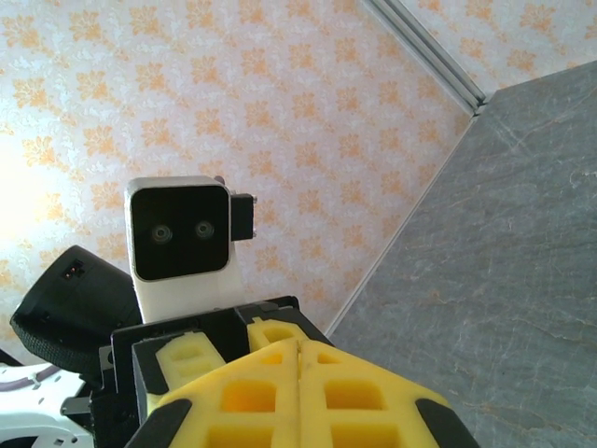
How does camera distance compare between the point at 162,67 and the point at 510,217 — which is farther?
the point at 162,67

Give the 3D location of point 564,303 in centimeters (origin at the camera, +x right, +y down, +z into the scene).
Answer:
(26.5, 8.4, 36.5)

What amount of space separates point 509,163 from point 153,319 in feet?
1.880

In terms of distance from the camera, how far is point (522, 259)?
435mm

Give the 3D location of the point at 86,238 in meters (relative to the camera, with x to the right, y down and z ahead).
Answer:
(-0.383, 0.031, 0.641)

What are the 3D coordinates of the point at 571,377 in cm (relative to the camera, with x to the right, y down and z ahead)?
(23.9, 13.9, 32.1)

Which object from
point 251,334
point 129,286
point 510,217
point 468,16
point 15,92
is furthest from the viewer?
point 468,16

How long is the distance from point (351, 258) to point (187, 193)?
0.648 metres

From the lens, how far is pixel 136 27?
0.626 m

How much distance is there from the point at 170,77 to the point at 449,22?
528 millimetres

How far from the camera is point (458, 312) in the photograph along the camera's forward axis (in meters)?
0.467

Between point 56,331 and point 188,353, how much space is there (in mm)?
121

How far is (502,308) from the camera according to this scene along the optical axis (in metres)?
0.419

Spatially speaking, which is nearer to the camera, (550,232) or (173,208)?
(173,208)

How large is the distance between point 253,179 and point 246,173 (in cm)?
1.8

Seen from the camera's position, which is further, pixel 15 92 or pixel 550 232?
pixel 15 92

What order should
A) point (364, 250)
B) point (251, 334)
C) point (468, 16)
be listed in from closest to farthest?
point (251, 334)
point (468, 16)
point (364, 250)

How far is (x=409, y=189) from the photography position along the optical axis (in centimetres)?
79.9

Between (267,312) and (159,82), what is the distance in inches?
24.00

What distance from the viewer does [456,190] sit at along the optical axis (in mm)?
630

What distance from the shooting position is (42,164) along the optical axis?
61.0cm

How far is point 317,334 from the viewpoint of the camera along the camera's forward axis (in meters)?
0.144

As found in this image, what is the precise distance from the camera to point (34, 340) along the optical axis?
0.201 meters
